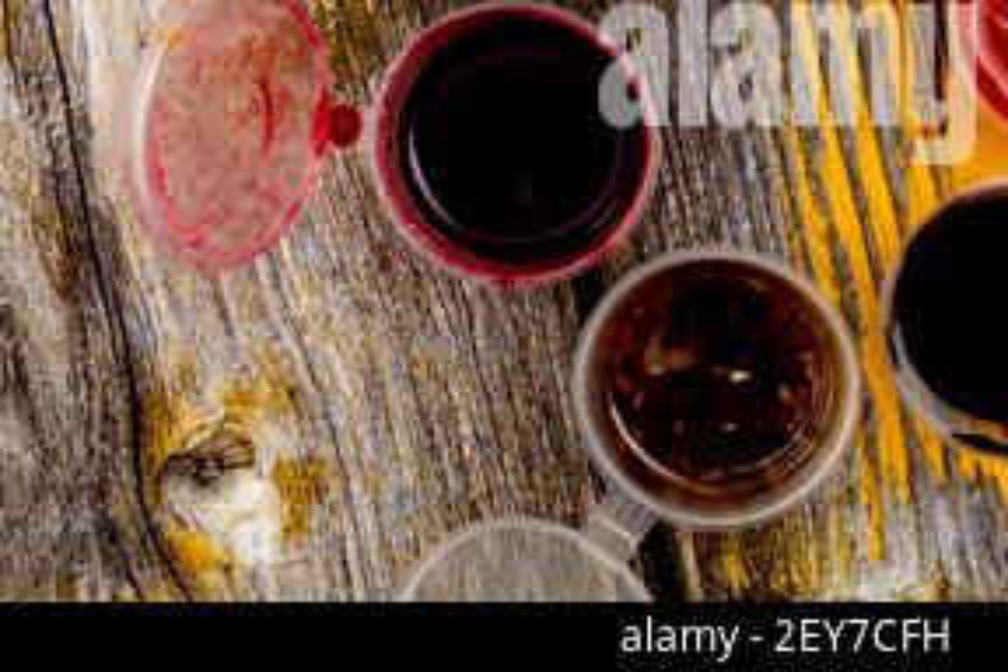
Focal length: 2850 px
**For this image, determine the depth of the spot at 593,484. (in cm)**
59 cm.

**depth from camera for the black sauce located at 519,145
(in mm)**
582 mm.

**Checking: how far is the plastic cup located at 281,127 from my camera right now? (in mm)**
582 mm.

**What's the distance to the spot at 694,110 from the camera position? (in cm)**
59 cm.

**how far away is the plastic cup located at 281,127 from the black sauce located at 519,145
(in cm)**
5 cm.

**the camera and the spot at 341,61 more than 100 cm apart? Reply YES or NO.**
NO.

